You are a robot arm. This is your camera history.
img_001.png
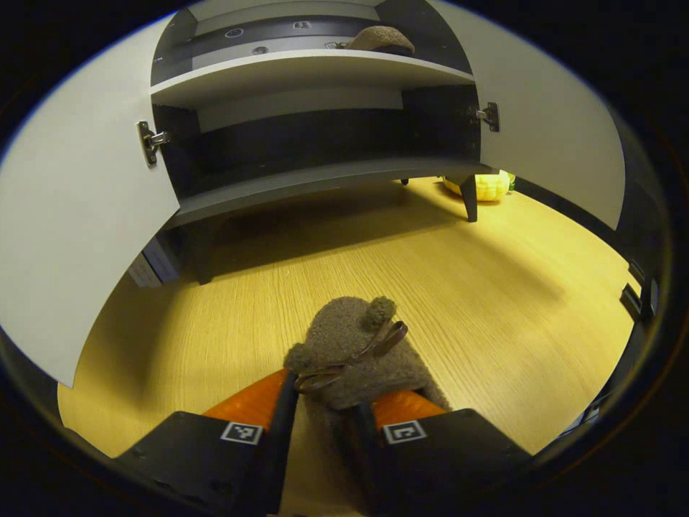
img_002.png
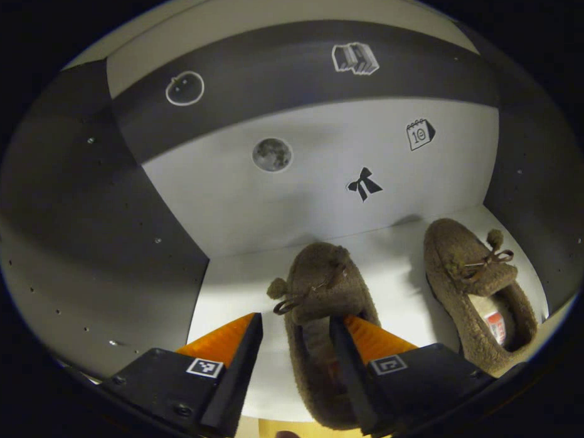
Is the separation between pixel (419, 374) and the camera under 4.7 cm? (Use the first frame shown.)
No
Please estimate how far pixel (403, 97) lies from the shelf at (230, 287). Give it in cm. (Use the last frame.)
33.9
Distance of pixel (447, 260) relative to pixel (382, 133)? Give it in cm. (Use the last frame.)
16.0
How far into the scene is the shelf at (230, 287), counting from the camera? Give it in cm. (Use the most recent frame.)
25.5
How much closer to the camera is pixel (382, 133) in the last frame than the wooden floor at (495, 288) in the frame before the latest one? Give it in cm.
5.9
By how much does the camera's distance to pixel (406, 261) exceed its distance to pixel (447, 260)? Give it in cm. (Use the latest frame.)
7.5
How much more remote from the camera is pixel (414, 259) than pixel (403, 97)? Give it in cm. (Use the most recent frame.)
7.1
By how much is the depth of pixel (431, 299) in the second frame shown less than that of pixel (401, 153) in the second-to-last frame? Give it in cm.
20.0
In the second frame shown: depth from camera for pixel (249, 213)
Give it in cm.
24.7
